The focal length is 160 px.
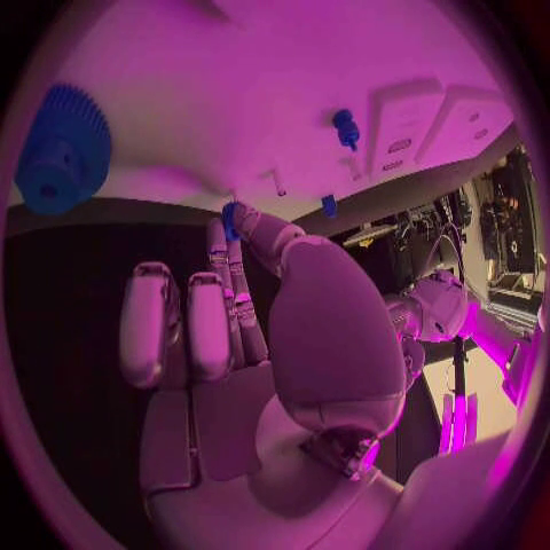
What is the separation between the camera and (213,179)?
0.112m

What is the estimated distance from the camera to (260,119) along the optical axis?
0.073 m

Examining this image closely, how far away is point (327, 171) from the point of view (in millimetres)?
142

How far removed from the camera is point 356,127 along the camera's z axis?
7.3 centimetres

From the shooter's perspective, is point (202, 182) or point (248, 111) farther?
point (202, 182)

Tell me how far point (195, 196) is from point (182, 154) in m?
0.049

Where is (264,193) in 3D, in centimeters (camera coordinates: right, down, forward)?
(-0.7, -7.1, 15.8)

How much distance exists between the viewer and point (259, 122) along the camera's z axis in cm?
7.4

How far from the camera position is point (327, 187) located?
0.179 meters

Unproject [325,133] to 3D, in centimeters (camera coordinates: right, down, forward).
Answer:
(4.0, -8.3, 9.1)

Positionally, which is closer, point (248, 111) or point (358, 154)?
point (248, 111)

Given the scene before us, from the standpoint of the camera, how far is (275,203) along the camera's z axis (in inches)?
7.46

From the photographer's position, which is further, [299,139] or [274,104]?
[299,139]

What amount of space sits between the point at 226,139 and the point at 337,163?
0.108 m

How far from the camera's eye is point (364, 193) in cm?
21.8

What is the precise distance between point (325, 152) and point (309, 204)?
0.111 m

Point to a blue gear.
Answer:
(63, 150)

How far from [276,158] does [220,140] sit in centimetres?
4.8
